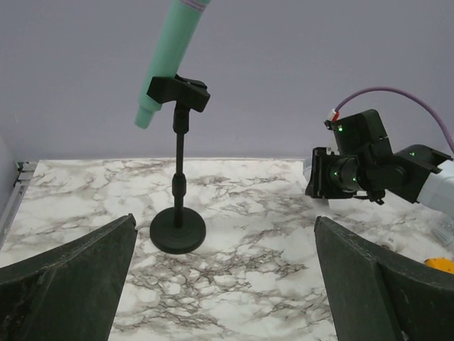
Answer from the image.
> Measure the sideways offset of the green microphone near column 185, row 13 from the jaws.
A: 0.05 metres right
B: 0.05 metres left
B
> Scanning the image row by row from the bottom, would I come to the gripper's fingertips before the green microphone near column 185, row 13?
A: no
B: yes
B
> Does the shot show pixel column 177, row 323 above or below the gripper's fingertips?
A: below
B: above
A
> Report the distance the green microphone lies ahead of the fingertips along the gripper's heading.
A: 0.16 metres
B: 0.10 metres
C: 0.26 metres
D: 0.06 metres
C
